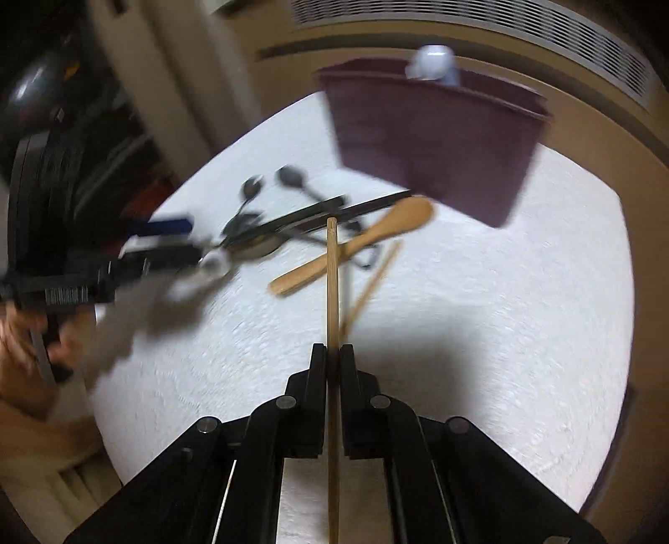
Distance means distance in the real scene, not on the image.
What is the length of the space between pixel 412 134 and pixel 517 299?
14.2cm

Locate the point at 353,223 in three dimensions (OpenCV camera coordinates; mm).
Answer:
(16, -49, 204)

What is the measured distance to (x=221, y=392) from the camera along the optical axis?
152 millimetres

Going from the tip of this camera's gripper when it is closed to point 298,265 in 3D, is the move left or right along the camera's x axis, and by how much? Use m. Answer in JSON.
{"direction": "left", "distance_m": 0.027}

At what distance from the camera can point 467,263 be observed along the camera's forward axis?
16.7 cm

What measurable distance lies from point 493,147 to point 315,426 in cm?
18.3

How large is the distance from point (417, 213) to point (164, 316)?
235 millimetres

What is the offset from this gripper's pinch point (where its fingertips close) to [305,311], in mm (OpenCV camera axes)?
(-20, -18, 43)

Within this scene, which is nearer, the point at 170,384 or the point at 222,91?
the point at 170,384

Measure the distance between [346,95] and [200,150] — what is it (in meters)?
0.583

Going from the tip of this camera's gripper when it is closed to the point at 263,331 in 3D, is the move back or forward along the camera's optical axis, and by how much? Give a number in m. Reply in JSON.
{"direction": "forward", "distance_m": 0.041}

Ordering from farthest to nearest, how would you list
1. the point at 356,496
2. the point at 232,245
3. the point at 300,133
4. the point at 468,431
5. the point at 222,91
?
1. the point at 222,91
2. the point at 300,133
3. the point at 232,245
4. the point at 356,496
5. the point at 468,431

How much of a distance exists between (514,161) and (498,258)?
0.073 metres

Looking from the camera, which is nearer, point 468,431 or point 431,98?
point 468,431

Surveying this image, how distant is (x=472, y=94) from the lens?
0.107 meters

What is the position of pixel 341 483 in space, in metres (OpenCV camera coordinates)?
(0.005, 0.111, 0.112)

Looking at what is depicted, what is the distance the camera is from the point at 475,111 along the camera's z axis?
0.378 feet

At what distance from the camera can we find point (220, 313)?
7.27 inches

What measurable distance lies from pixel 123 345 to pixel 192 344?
0.331 feet

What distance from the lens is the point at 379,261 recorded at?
0.182m

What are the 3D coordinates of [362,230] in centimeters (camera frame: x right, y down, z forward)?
(2.3, -4.2, 19.6)

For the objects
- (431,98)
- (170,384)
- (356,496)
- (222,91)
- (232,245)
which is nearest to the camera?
(356,496)

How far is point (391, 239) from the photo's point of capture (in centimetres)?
18.9

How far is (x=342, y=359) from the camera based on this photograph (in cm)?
10.6

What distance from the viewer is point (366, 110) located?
17.1 centimetres

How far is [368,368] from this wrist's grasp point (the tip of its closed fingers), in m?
0.029

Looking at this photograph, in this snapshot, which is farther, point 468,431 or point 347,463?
point 347,463
